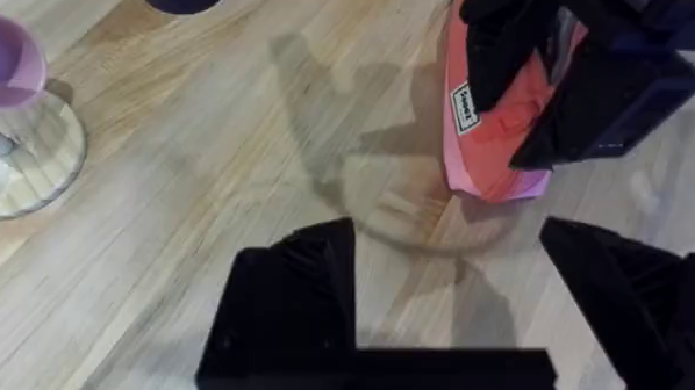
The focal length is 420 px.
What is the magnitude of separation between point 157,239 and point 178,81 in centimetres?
12.9

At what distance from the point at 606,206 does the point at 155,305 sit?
1.139 feet

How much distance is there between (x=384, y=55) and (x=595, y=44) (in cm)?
21.0

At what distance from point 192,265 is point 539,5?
0.26m

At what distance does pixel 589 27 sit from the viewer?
179 millimetres

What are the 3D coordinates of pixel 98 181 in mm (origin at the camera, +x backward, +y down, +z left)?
(-302, -9, 176)

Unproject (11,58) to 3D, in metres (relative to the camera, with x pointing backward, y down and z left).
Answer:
(-0.279, -0.089, 0.219)

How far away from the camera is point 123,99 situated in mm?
328

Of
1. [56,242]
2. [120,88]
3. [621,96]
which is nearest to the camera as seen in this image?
[621,96]

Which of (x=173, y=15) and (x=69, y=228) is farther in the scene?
(x=173, y=15)

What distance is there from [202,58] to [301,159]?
0.397 feet

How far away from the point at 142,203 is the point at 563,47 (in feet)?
0.97

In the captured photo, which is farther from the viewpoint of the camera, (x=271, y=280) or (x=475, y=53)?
(x=475, y=53)

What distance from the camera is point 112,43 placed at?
1.131 ft

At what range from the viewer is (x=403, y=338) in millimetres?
286

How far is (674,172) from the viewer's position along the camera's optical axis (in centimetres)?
36.1

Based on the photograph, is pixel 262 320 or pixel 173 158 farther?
pixel 173 158

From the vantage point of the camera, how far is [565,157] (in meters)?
0.21

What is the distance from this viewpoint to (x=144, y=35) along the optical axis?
1.152 ft

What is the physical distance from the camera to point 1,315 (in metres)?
0.27

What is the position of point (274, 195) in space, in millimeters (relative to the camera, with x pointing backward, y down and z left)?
(-313, 1, 54)

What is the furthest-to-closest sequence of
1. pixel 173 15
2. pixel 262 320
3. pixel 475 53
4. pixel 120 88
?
pixel 173 15
pixel 120 88
pixel 475 53
pixel 262 320

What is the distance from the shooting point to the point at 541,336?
0.973 feet
